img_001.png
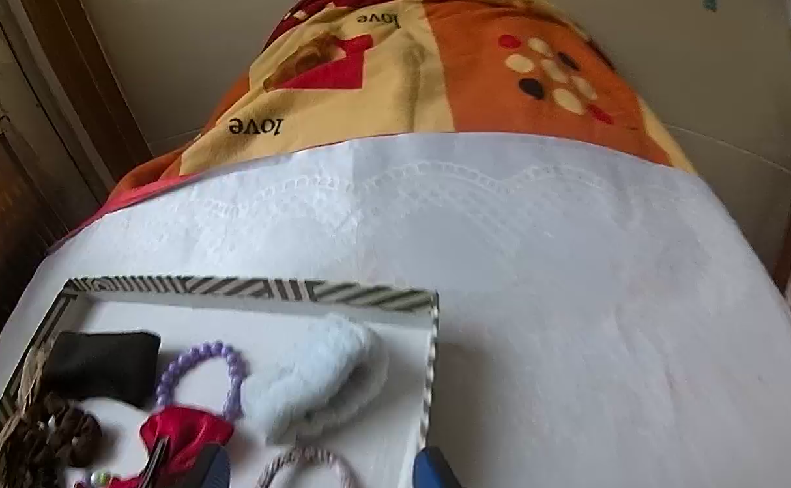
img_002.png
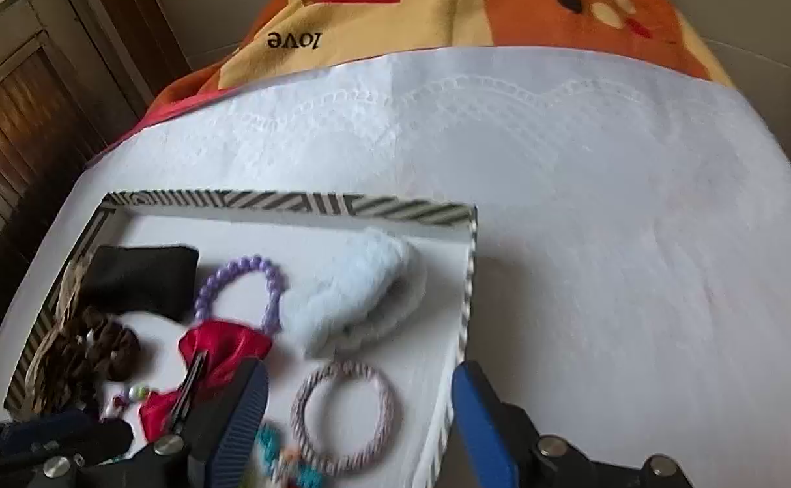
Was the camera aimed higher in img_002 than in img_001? no
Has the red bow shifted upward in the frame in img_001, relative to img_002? no
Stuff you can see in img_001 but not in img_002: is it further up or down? up
